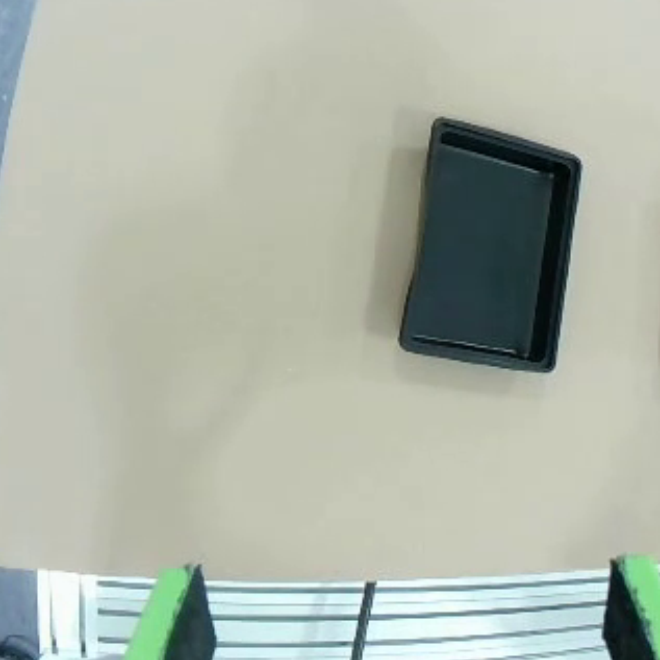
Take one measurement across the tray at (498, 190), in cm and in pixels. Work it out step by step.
Real span ≈ 12.6 cm
Edge pixels: (421, 235), (567, 258)
Span in pixels = sqrt((567 - 421)^2 + (258 - 235)^2) = 148 px
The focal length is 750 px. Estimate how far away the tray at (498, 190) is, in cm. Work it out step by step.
Distance = focal length * real span / span in pixels = 750 * 12.6 / 148 = 63.9 cm
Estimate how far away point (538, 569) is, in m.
0.653
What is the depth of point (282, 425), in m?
0.573
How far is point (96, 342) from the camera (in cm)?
52.3
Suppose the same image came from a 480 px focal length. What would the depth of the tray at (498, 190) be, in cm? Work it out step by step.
Distance = focal length * real span / span in pixels = 480 * 12.6 / 148 = 40.9 cm
